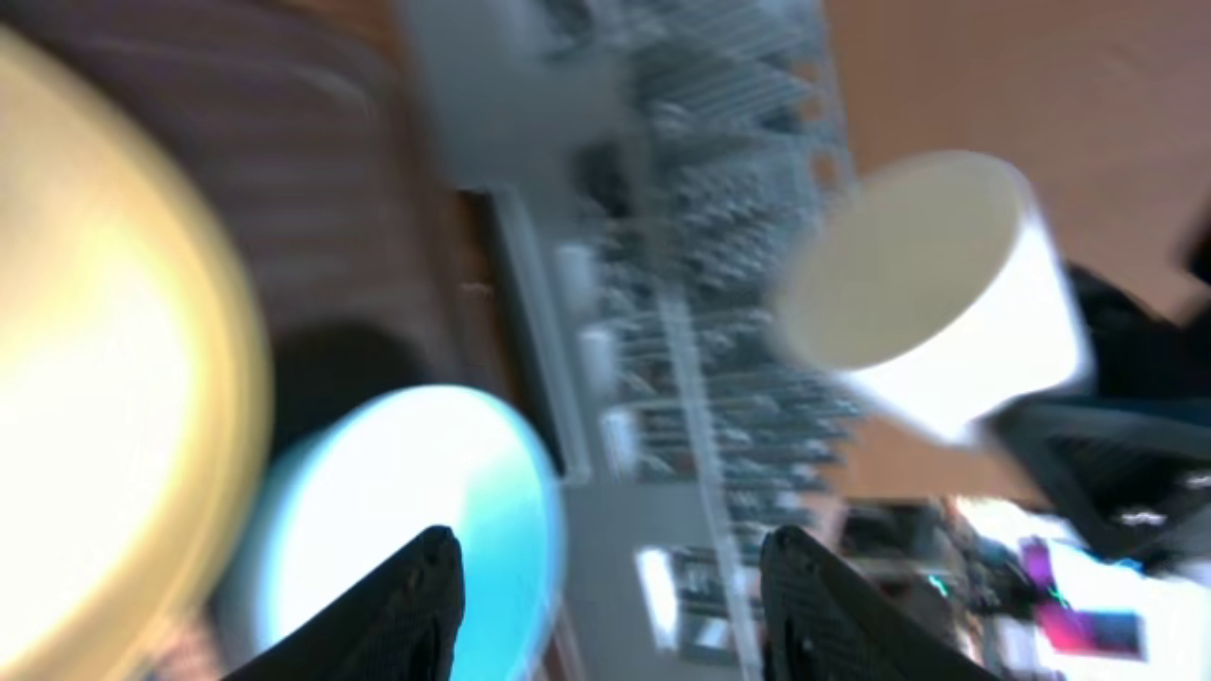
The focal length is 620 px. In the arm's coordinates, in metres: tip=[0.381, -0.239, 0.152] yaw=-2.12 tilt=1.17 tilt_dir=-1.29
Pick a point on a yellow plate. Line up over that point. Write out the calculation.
Yellow plate: at (133, 341)
Spot straight below the gripper: (184, 539)
Error right in the image ≈ -0.018 m
Error up in the image ≈ 0.053 m
Image right, in the arm's axes = (cos(yaw), sin(yaw)) = (cos(-2.12), sin(-2.12)) = (-0.522, -0.853)
Image up, in the arm's axes = (-sin(yaw), cos(yaw)) = (0.853, -0.522)
Move = error right × image right + error up × image up = -0.018 × (-0.522, -0.853) + 0.053 × (0.853, -0.522) = (0.055, -0.012) m
Goal = tip + move = (0.381, -0.239) + (0.055, -0.012) = (0.436, -0.251) m
Length of the move = √(0.055² + (-0.012)²) = 0.056 m
Lined up already (within 0.02 m)? 0.056 ≥ 0.02, so no
